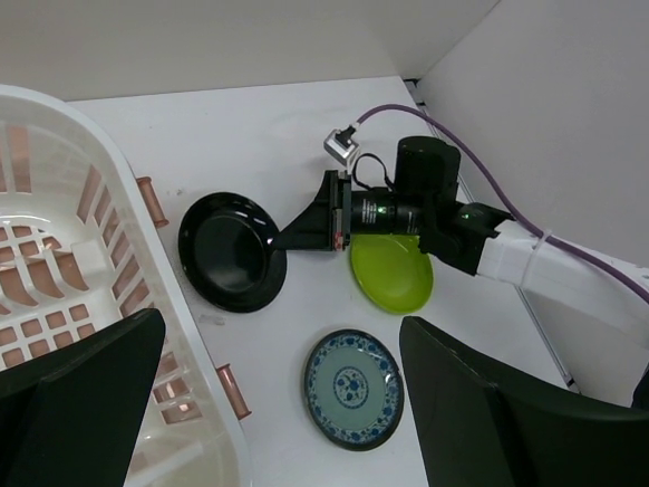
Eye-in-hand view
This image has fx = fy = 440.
Where does the patterned plate at (352, 376) sit laterally compared with the fingertips? Reply in plain English.
Should be 0.078 metres right.
How far do the fingertips need to slide left or right to match up with the white dish rack at (52, 254)? Reply in plain English.
For the white dish rack at (52, 254): 0.225 metres left.
How far does the hand have to reach forward to get level with the black plate at (231, 265)? Reply in plain English.
Approximately 0.266 metres.
Test item: indicate whether the black plate at (231, 265) is located left or right of the gripper. Reply in plain English.
Easy: left.
Measured only along the gripper's pointing direction, how far away from the fingertips is the white dish rack at (52, 254)? Reply in plain English.
The white dish rack at (52, 254): 0.190 metres.
how much further does the gripper need to advance to be level with the patterned plate at (352, 376)
Reply in plain English.
About 0.176 metres, forward only.
